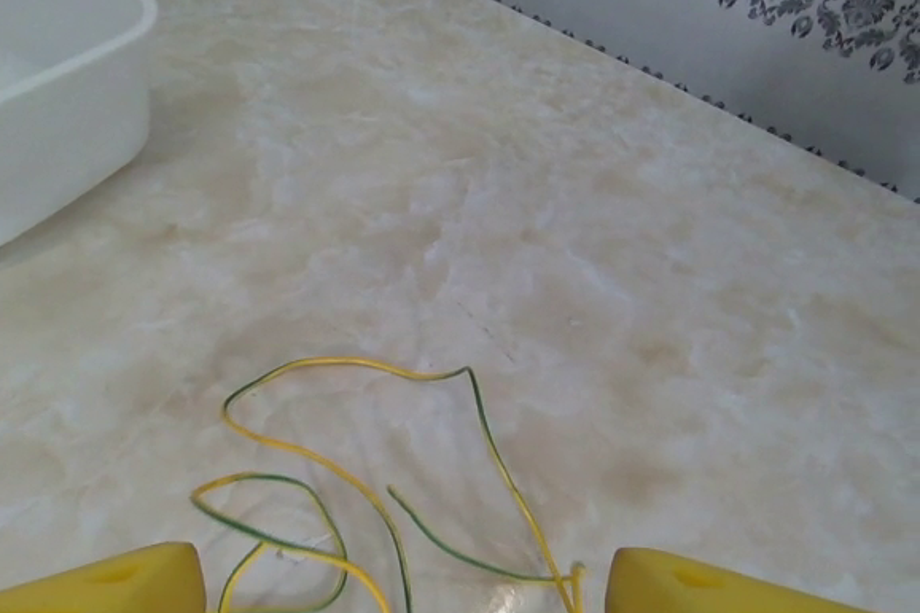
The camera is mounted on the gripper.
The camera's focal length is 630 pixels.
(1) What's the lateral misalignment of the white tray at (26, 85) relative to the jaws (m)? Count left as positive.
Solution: +0.127
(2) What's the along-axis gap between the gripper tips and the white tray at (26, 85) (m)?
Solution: 0.155
